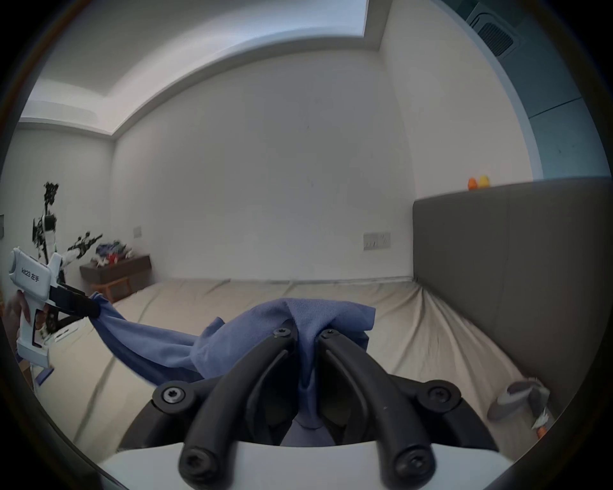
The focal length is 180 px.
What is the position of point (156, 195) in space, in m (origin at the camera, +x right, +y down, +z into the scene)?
(-1.361, -0.454, 1.228)

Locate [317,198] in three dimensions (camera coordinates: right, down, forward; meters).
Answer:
(0.065, -0.289, 1.087)

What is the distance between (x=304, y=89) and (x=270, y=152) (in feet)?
1.813

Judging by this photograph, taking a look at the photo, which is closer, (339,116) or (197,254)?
(339,116)

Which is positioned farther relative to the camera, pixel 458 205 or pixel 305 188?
pixel 305 188

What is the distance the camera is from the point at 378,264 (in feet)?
3.622

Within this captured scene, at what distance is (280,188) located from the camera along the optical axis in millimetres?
1103

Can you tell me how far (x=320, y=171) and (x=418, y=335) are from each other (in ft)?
3.267

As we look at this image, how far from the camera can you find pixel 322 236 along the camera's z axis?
1120 millimetres

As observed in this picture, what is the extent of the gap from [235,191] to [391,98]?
1292mm

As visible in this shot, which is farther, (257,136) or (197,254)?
(197,254)

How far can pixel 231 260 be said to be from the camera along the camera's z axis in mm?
1223

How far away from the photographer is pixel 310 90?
967 millimetres

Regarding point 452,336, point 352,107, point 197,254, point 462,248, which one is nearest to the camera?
point 452,336

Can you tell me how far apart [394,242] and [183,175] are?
1641 millimetres

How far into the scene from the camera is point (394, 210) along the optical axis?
1.039m

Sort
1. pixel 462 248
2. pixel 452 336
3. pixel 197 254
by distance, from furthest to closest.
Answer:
pixel 197 254 → pixel 462 248 → pixel 452 336

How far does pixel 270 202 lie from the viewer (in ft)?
3.689

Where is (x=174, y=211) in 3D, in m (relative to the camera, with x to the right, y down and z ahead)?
(-1.094, -0.281, 1.225)

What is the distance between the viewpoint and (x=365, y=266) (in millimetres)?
1117

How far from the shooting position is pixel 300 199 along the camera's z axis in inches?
43.29

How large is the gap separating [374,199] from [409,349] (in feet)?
2.817

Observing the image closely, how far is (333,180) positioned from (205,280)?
1176 millimetres
